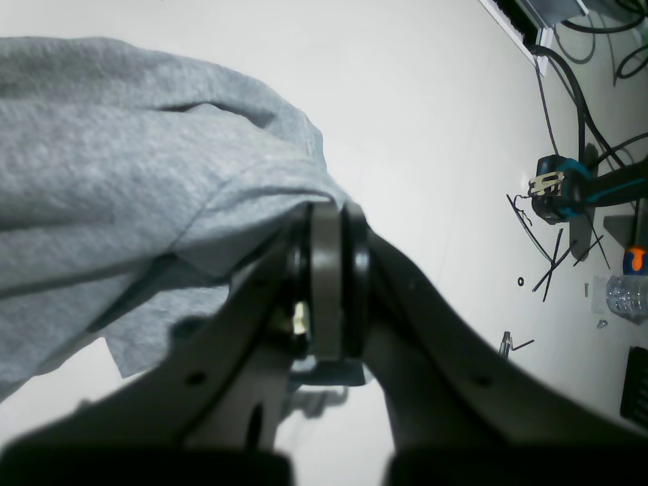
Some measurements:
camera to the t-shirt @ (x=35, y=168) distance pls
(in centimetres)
13.3 cm

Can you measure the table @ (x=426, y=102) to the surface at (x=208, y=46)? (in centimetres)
21.4 cm

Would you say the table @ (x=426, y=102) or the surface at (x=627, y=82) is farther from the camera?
the surface at (x=627, y=82)

